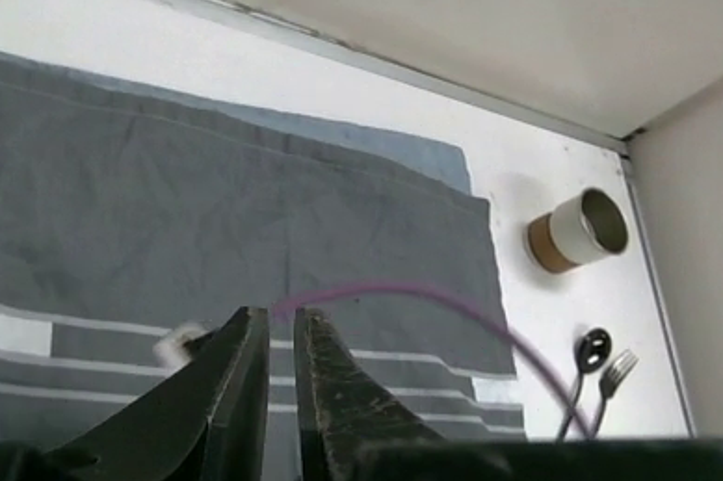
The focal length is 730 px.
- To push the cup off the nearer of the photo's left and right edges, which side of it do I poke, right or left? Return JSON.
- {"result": "left"}
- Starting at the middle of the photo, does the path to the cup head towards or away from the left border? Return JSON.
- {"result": "away from"}
